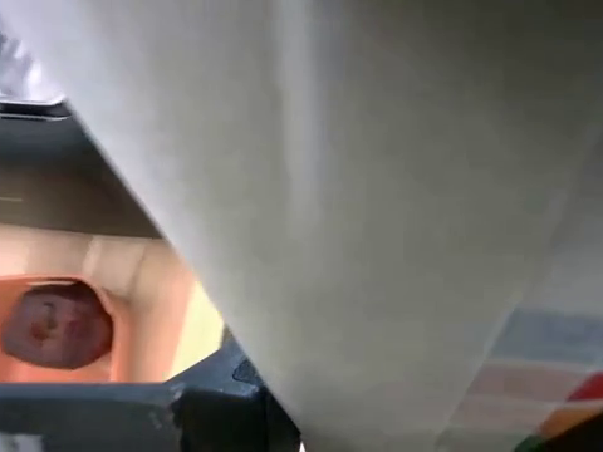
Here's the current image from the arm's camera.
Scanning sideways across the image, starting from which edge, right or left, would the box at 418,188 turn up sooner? right
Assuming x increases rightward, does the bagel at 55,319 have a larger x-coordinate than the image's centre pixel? no
